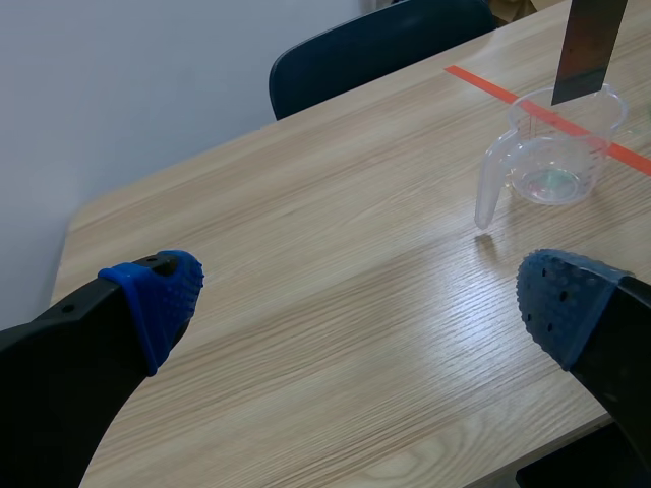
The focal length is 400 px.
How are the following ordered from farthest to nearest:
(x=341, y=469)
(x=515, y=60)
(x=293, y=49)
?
(x=293, y=49)
(x=515, y=60)
(x=341, y=469)

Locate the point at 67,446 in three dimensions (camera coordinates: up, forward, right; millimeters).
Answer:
(-35, 70, -46)

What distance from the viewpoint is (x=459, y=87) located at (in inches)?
23.81

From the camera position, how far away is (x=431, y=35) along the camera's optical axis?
0.72 meters

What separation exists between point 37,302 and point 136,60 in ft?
1.49

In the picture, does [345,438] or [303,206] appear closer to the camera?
[345,438]

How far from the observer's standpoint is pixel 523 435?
0.900ft

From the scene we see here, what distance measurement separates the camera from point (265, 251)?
0.47 meters

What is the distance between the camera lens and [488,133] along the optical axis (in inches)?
20.07

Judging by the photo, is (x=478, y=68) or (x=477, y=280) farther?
(x=478, y=68)

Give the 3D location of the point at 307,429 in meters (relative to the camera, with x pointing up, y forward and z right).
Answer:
(-0.141, 0.315, -0.017)

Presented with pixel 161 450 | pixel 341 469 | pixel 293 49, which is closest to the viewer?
pixel 341 469

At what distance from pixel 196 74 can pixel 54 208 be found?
39.5cm

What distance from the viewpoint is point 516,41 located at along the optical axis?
2.170 ft

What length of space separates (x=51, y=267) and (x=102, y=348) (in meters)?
0.67

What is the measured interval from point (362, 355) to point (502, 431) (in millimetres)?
121

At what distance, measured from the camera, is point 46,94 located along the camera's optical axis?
0.60 meters

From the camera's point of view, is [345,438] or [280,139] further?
[280,139]

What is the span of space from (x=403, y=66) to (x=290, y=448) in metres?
0.67

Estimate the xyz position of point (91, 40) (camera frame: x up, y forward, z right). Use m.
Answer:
(0.347, 0.646, -0.389)

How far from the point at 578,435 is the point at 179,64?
2.819ft

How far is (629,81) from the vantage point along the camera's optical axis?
507 millimetres

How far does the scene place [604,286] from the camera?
2.98 inches
